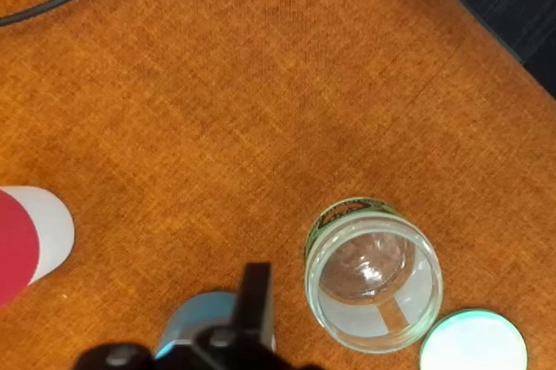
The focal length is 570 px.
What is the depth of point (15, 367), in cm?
45.5
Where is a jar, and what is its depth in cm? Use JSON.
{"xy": [373, 283], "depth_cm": 37.7}
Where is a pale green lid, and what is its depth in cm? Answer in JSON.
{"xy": [474, 360], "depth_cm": 45.4}
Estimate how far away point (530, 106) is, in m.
0.448
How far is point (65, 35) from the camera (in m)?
0.413
